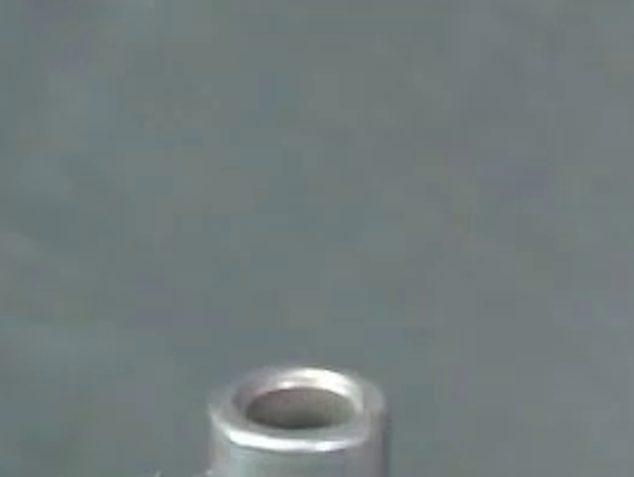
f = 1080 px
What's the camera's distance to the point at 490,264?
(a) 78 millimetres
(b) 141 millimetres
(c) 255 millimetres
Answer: c
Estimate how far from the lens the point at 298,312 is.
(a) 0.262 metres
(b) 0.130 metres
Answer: a
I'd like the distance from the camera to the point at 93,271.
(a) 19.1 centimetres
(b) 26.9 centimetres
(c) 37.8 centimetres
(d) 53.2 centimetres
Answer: b
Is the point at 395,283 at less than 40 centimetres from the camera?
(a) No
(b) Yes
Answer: b
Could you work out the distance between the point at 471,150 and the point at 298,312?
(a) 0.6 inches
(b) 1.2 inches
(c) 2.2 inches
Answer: c
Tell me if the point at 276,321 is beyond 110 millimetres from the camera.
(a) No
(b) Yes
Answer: b
